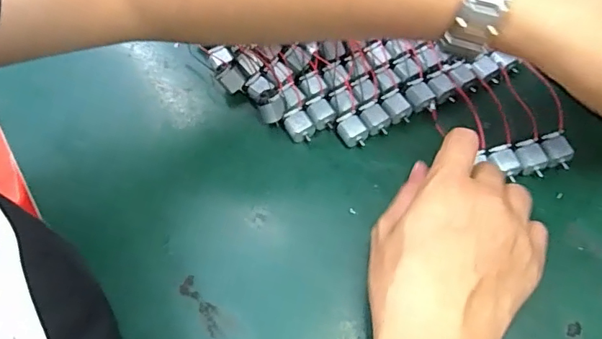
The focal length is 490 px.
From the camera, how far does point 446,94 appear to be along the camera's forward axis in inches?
14.76

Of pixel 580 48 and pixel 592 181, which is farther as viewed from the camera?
pixel 592 181

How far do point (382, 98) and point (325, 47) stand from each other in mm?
64

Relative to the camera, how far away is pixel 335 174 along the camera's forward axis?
363 mm

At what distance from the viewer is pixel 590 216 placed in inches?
13.21

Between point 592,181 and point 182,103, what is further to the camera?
point 182,103

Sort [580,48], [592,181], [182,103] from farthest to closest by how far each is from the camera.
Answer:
[182,103] > [592,181] > [580,48]

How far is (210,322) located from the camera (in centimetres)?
31.4

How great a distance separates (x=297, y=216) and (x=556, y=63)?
0.620ft

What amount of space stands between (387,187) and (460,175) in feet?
0.267

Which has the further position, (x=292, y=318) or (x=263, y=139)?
(x=263, y=139)

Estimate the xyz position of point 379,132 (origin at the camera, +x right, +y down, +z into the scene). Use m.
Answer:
(0.060, -0.028, 0.373)

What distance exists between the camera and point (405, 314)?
243 mm

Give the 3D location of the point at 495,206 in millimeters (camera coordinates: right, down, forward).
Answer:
(105, 20, 263)

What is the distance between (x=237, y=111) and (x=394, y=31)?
16.9 cm

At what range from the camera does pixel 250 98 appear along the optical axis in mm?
396

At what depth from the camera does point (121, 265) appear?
1.094 ft

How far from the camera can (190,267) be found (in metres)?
0.332

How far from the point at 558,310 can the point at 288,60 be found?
261mm

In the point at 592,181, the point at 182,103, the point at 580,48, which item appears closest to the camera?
the point at 580,48

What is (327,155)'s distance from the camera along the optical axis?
0.372 metres

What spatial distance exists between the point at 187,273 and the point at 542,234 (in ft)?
0.746

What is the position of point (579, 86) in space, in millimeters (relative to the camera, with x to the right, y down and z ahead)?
(146, -44, 256)
